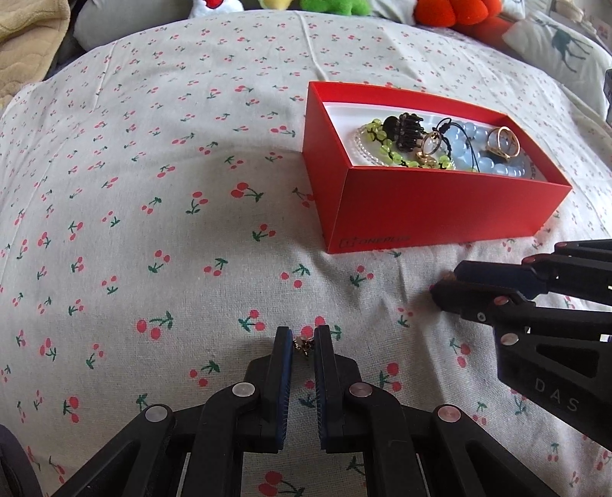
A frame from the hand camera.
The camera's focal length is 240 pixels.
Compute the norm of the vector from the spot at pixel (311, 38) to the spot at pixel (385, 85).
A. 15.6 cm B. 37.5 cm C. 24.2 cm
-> A
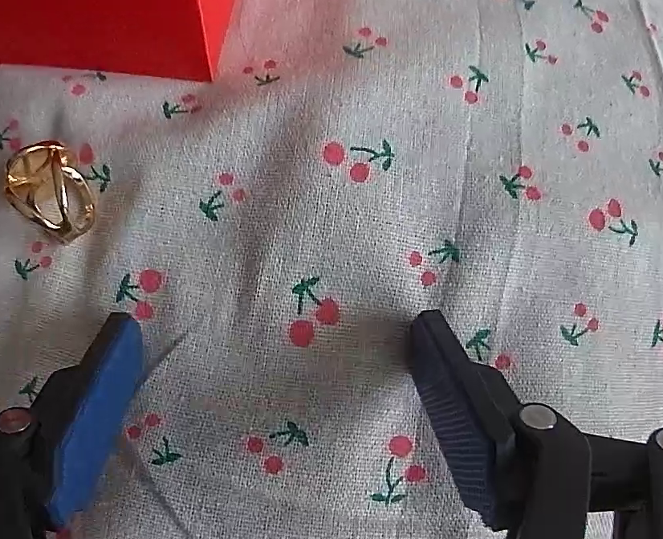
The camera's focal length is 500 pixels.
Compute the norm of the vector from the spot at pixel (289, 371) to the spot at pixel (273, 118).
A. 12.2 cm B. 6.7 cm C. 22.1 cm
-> B
